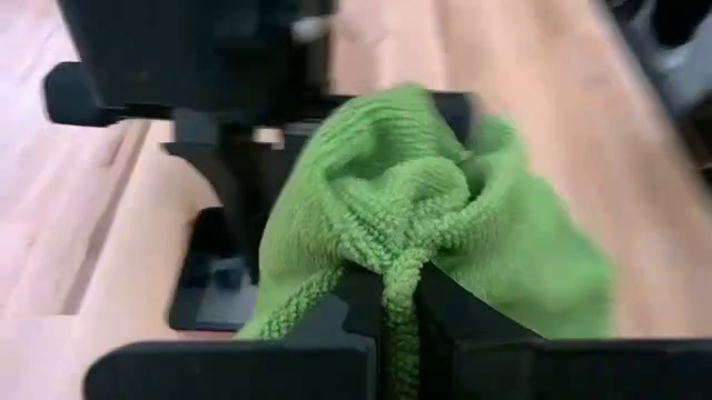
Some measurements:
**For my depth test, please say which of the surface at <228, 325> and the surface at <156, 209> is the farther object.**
surface at <156, 209>

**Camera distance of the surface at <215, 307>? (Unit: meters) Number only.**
0.18

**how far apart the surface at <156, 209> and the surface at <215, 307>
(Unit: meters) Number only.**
0.08

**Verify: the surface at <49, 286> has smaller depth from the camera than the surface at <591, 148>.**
Yes.

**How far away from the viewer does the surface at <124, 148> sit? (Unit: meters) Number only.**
0.25

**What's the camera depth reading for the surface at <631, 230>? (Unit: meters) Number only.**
0.20

